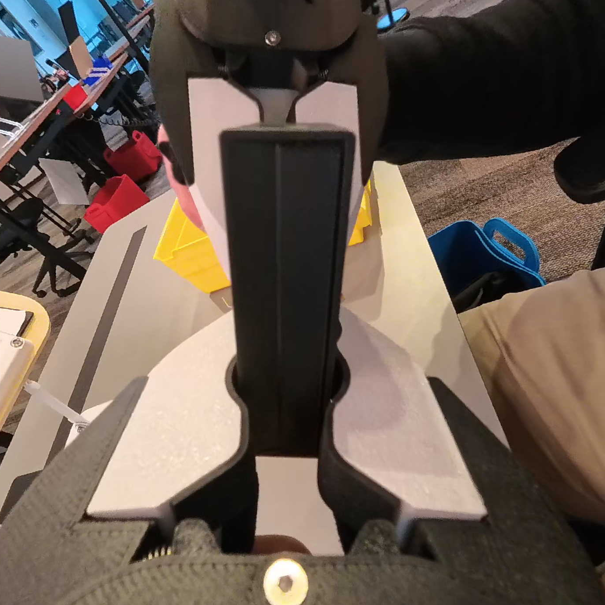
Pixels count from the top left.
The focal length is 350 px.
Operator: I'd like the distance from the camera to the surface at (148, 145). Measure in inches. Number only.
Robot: 134
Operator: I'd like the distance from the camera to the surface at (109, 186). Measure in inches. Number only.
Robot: 118
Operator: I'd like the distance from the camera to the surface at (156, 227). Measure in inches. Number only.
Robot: 33
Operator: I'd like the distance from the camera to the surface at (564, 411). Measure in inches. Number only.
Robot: 11
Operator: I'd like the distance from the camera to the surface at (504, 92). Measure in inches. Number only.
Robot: 11
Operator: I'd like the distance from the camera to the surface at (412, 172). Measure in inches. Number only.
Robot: 66
